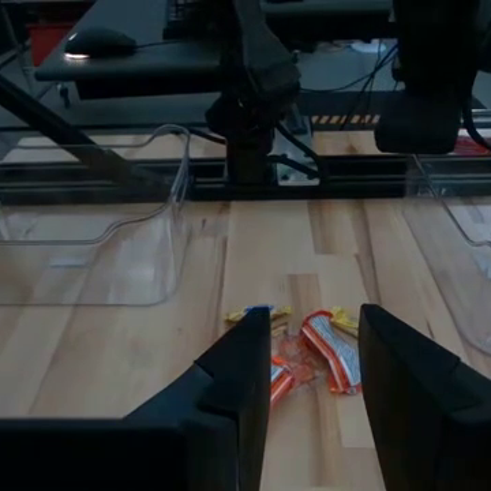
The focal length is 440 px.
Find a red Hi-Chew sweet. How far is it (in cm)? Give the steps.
Location: (317, 329)
Edges: (313, 313), (354, 393)
Size in pixels = √((354 − 313)² + (393 − 313)²) = 90 px
Actual size ≈ 7.2 cm
Distance from the camera = focal length × actual size ÷ size in pixels = 440 × 7.2 ÷ 90 = 35.2 cm
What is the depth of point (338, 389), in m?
0.335
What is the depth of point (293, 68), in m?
0.463
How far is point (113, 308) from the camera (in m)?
0.411
